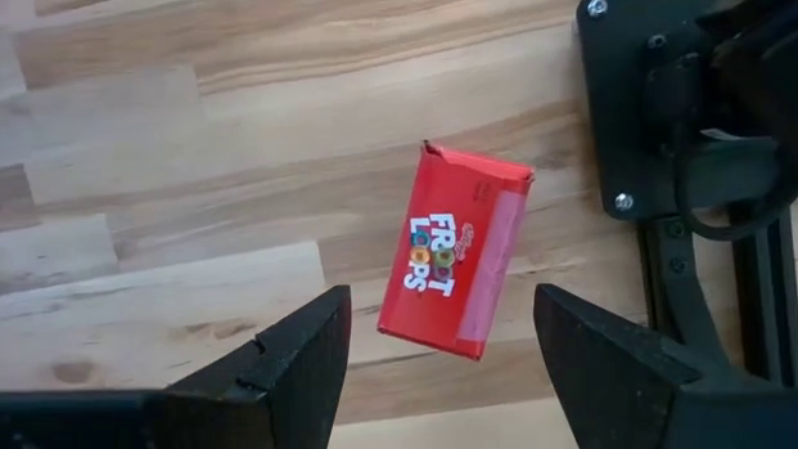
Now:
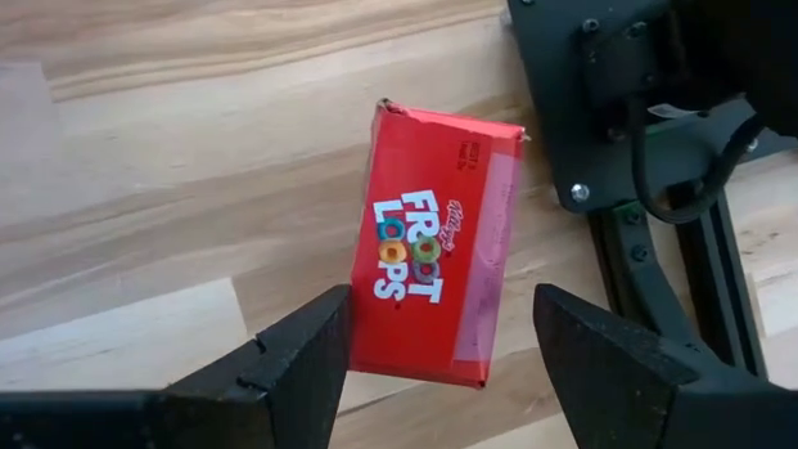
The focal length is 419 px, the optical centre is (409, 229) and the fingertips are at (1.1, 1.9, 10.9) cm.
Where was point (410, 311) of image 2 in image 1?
[428, 300]
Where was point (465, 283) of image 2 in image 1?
[470, 285]
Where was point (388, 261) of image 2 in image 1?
[416, 262]
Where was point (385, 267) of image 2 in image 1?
[413, 266]
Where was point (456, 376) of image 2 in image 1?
[459, 350]
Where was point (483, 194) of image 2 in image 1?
[491, 221]
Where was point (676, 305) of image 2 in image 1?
[706, 316]
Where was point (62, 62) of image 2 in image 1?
[207, 64]
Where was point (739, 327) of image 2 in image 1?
[781, 344]
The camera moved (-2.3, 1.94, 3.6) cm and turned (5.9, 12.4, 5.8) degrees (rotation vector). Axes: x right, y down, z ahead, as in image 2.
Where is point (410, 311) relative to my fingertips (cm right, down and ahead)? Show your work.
Same point in image 1: (428, 300)
Lens distortion: small
With the camera's turn undone = (428, 300) rotated by (-5.9, -12.4, -5.8) degrees = (346, 349)
Parallax in x = 346 − 410 = -64 px
Pixels from centre = 346 − 409 = -63 px
Depth = (focal length × move right − pixels from centre × move ahead) ÷ parallax = (419 × (-2.3) − (-63) × 3.6) ÷ (-64) = (-963.7 − (-226.8)) ÷ (-64) = -736.9 ÷ (-64) = 11.5 cm
Right of the camera = (x − centre x) × depth ÷ focal length = (410 − 409) × 11.5 ÷ 419 = 0.0 cm
Down from the camera = (y − centre y) × depth ÷ focal length = (311 − 229) × 11.5 ÷ 419 = 2.3 cm
From the fingertips = (right, down, depth) − fingertips = (0.0, 2.3, 11.5) − (1.1, 1.9, 10.9) = (-1.1, 0.4, 0.6) cm
Is that point where the fingertips would close? yes
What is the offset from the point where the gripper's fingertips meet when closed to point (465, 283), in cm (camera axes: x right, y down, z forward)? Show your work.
Same point in image 1: (470, 285)
Lens distortion: small
With the camera's turn undone = (470, 285) rotated by (-5.9, -12.4, -5.8) degrees = (387, 327)
Parallax in x = 387 − 465 = -78 px
Pixels from centre = 387 − 409 = -22 px
Depth = (focal length × move right − pixels from centre × move ahead) ÷ parallax = (419 × (-2.3) − (-22) × 3.6) ÷ (-78) = (-963.7 − (-79.2)) ÷ (-78) = -884.5 ÷ (-78) = 11.3 cm
Right of the camera = (x − centre x) × depth ÷ focal length = (465 − 409) × 11.3 ÷ 419 = 1.5 cm
Down from the camera = (y − centre y) × depth ÷ focal length = (283 − 229) × 11.3 ÷ 419 = 1.5 cm
From the fingertips = (right, down, depth) − fingertips = (1.5, 1.5, 11.3) − (1.1, 1.9, 10.9) = (0.4, -0.4, 0.4) cm
Is that point where the fingertips would close? yes
